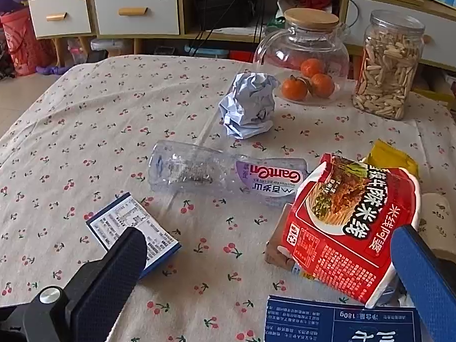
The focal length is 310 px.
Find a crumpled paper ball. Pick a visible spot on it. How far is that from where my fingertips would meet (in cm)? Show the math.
Where the fingertips would meet: pixel (268, 225), depth ≈ 13.1 cm
Crumpled paper ball: pixel (247, 104), depth ≈ 37.3 cm
Ahead = object depth − fingertip depth = 37.3 − 13.1 = 24.2 cm
Right of the fingertips ≈ -2.6 cm
Down from the fingertips ≈ -8.4 cm
Distance = √(ahead² + right² + down²) = √(24.2² + (-2.6)² + (-8.4)²) = 25.7 cm
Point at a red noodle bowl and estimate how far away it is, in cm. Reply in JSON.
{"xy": [350, 219], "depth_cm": 20.3}
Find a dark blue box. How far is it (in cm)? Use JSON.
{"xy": [340, 339], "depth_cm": 16.5}
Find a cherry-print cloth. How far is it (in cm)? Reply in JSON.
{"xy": [40, 174], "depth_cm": 32.2}
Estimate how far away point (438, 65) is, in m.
0.95
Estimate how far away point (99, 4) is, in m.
0.96
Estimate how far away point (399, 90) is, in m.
0.43
